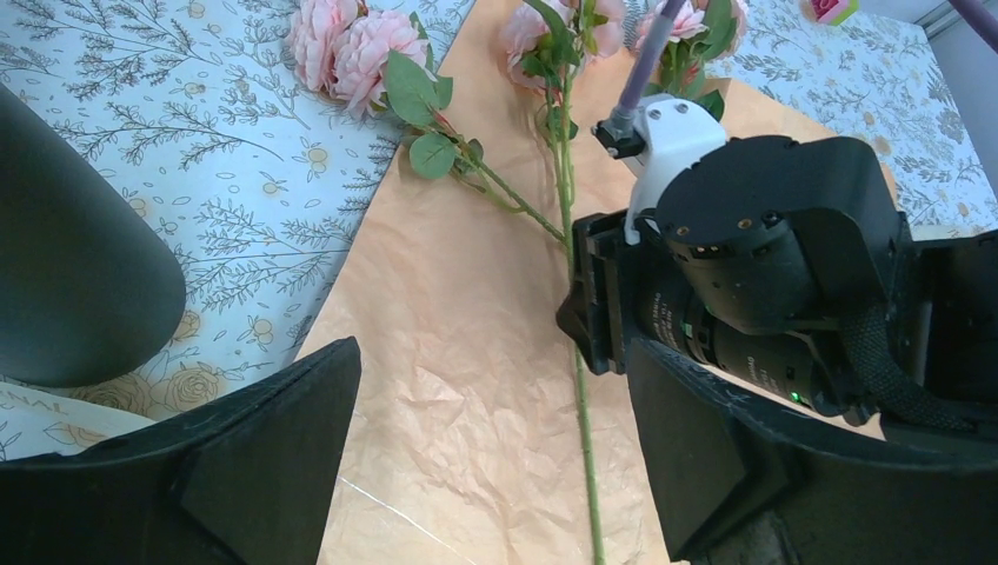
Stitching this image onto the right end of a panorama, would the black vase at 92,277 sit nearer the stitch line than the far edge?
Answer:
yes
Would the test x < width / 2 evaluate to true for the black vase at 92,277?
Answer:
yes
